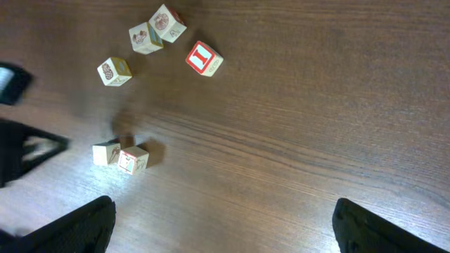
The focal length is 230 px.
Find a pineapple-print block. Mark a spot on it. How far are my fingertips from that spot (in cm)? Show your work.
Where the fingertips would meet: pixel (222, 209), depth ≈ 9.5 cm
Pineapple-print block: pixel (114, 72), depth ≈ 32.5 cm
Ahead = object depth − fingertip depth = 32.5 − 9.5 = 23.0 cm
Right of the fingertips ≈ -15.4 cm
Down from the fingertips ≈ -11.1 cm
Total distance = √(ahead² + right² + down²) = √(23.0² + (-15.4)² + (-11.1)²) = 29.8 cm
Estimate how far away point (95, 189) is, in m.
0.406
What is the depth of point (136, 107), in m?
0.357
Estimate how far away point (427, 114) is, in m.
0.232
